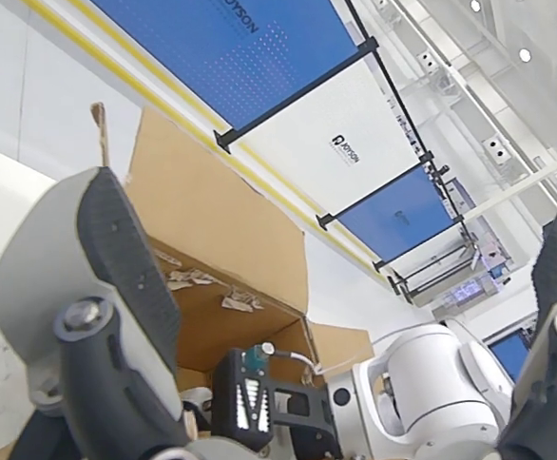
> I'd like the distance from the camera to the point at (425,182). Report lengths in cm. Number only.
367.0
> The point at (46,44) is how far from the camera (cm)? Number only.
188.8
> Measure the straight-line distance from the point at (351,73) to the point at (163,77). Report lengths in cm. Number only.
108.2
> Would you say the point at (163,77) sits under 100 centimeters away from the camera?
No
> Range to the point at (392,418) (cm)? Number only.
37.7
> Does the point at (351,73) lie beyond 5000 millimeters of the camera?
No
